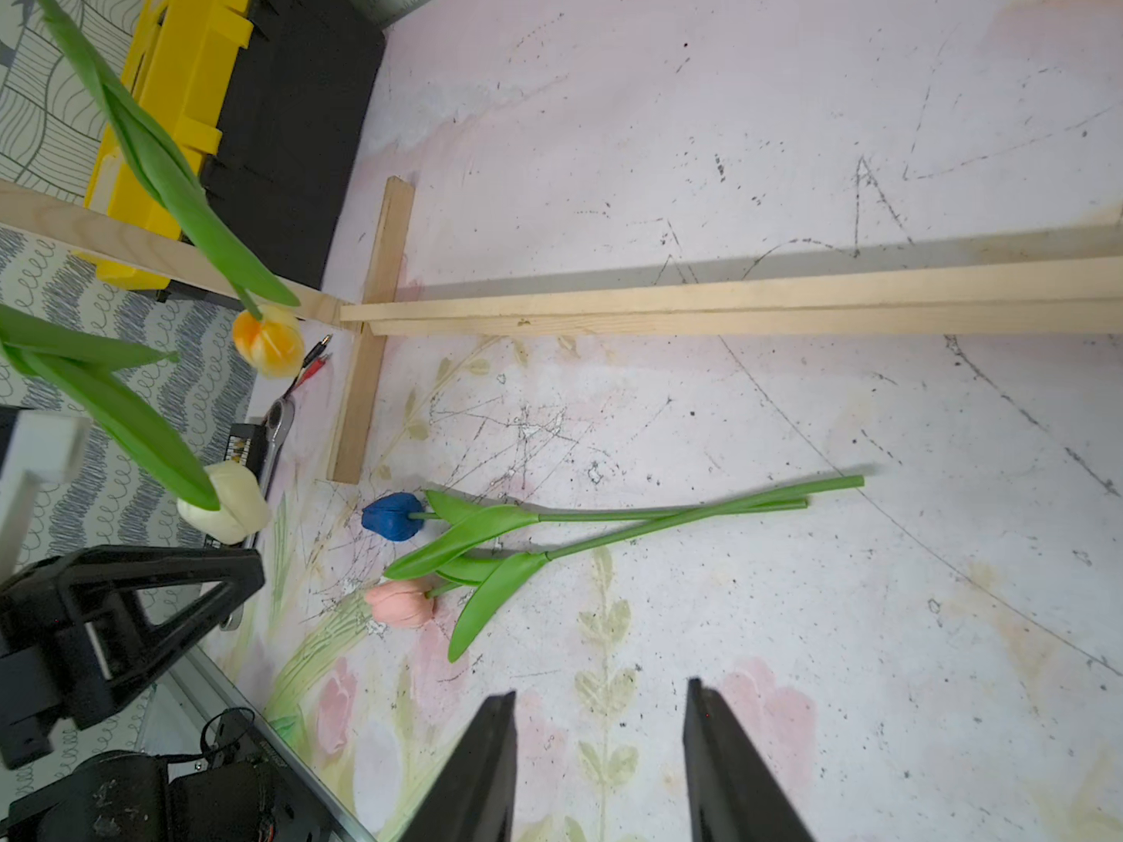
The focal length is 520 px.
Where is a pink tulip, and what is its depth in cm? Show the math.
Location: (398, 601)
Edge pixels: (368, 603), (433, 603)
Size in the image = 433 − 368 = 65 px
Real size ≈ 4.4 cm
Depth = focal length × real size ÷ size in the image = 520 × 4.4 ÷ 65 = 35.2 cm
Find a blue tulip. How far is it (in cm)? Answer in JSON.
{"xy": [388, 520], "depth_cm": 37.7}
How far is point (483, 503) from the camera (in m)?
0.370
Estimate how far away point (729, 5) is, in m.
0.328
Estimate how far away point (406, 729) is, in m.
0.370
